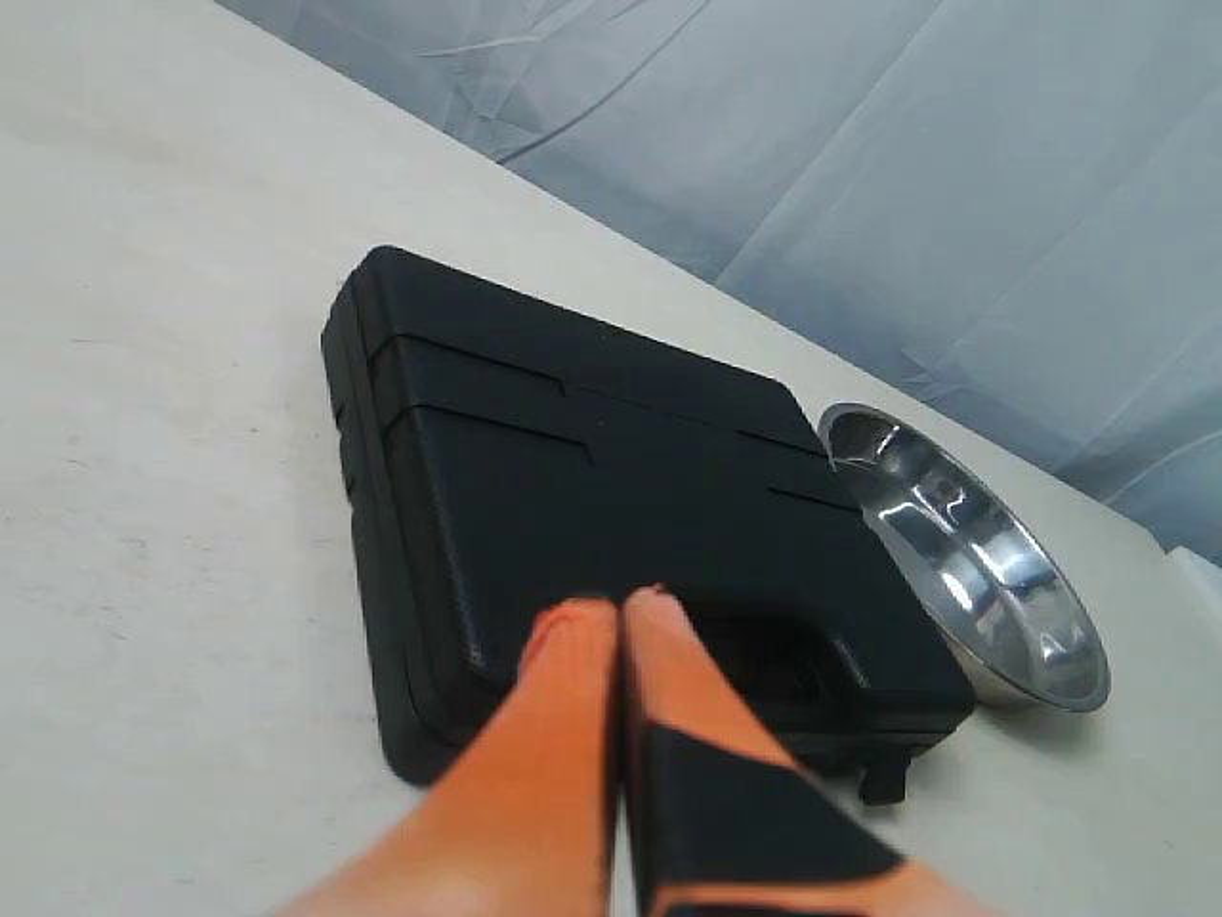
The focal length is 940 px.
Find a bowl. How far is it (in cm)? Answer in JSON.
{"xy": [974, 553], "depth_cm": 67.5}
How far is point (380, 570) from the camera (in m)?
0.315
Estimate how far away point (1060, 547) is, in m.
0.831
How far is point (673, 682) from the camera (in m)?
0.091
